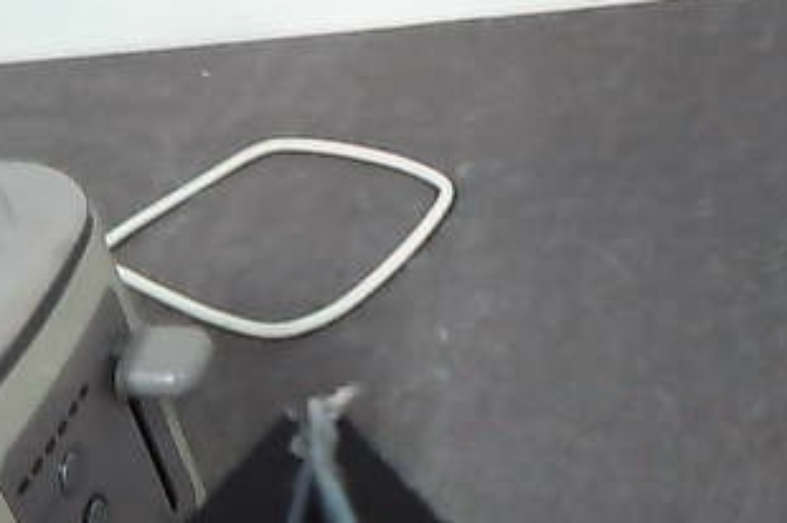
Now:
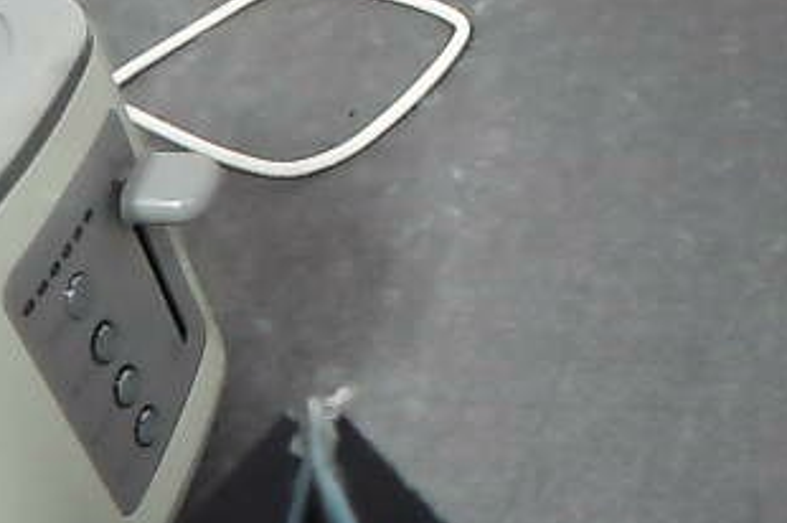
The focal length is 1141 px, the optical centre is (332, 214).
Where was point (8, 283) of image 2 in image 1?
[5, 462]
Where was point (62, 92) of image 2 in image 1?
[61, 274]
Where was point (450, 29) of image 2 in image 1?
[434, 191]
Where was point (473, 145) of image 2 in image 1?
[458, 307]
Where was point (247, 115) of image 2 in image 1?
[238, 276]
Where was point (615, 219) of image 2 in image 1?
[598, 381]
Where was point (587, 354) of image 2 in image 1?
[574, 519]
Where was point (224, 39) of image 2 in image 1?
[216, 200]
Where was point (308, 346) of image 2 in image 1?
hidden
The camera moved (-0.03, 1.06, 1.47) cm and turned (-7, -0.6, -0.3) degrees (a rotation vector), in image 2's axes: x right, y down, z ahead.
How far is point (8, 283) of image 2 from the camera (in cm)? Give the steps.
Match in image 1: (5, 462)
Lens distortion: small
With the camera's turn undone = (5, 462) rotated by (7, 0.6, 0.3) degrees = (23, 317)
Disparity in y = 317 - 283 = 34 px
Pixels from centre = 317 - 214 = 103 px
Depth = (focal length × move down - pixels from centre × move ahead) / disparity = (1141 × 1.06 - 103 × 1.47) / 34 = (1209.46 - 151.41) / 34 = 1058.05 / 34 = 31.1 cm
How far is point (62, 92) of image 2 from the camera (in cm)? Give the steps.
Match in image 1: (61, 274)
Lens distortion: small
With the camera's turn undone = (61, 274) rotated by (7, 0.6, 0.3) degrees = (73, 133)
Disparity in y = 133 - 92 = 41 px
Pixels from centre = 133 - 214 = -81 px
Depth = (focal length × move down - pixels from centre × move ahead) / disparity = (1141 × 1.06 - (-81) × 1.47) / 41 = (1209.46 - (-119.07)) / 41 = 1328.53 / 41 = 32.4 cm
